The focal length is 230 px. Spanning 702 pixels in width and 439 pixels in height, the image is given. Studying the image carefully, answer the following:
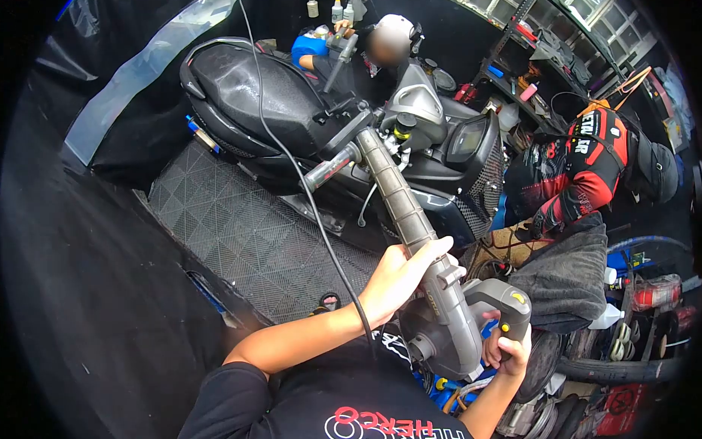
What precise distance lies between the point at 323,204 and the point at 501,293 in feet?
3.551

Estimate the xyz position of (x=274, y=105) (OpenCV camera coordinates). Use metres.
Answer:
(-0.309, -0.457, 0.815)

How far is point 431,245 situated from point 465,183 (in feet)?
1.071

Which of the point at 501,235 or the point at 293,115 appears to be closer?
the point at 293,115

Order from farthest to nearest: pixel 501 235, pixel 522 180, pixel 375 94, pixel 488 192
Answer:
pixel 501 235 > pixel 375 94 > pixel 522 180 > pixel 488 192

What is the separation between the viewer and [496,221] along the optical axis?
969mm

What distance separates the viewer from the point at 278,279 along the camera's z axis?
53.46 inches

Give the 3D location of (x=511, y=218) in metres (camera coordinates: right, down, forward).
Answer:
(0.783, -0.002, 0.938)

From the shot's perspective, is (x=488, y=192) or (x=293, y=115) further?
(x=293, y=115)

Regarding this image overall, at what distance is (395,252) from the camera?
11.26 inches

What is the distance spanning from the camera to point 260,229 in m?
1.429

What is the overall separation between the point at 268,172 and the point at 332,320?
880 mm

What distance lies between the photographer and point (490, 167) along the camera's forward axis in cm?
46.8

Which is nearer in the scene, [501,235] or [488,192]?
[488,192]

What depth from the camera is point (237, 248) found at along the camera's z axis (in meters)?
1.385

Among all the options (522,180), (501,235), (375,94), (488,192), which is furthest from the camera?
(501,235)

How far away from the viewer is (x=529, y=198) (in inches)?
29.71

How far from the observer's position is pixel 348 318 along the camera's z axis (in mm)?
256

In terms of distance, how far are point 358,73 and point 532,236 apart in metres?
1.348

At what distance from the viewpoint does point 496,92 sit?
1224mm

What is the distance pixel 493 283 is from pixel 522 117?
6.047 feet

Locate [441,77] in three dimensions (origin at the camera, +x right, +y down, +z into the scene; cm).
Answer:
(67.5, -106.3, 139.9)

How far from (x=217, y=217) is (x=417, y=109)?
144.6cm
